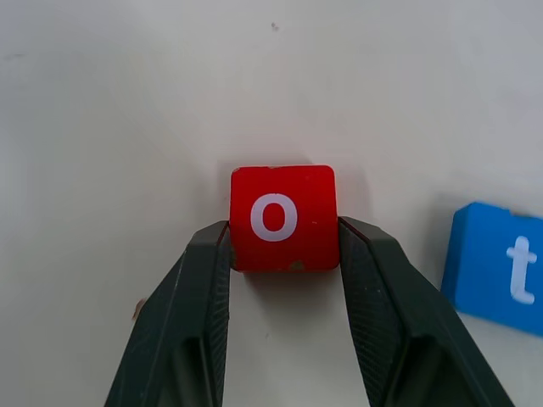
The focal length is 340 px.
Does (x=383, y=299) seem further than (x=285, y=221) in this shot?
No

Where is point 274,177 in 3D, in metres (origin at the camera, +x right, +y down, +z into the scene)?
(0.002, -0.008, 0.099)

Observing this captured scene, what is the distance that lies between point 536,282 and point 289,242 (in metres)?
0.07

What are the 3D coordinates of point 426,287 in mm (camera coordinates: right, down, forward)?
(31, 16, 64)

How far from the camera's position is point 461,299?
94 millimetres

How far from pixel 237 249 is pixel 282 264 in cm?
1.4

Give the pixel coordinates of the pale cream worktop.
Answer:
[126, 101]

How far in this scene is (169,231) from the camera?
113 mm

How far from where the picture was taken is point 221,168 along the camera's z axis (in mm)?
116

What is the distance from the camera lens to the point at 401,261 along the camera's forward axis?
6.9 centimetres

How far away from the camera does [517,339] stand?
3.84 inches

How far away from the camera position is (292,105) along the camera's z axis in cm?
11.8

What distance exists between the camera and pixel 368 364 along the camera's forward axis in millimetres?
73

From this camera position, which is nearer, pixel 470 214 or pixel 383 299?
pixel 383 299

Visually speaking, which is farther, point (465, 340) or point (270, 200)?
point (270, 200)

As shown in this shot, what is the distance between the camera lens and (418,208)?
0.360 ft

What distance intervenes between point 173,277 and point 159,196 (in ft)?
0.17
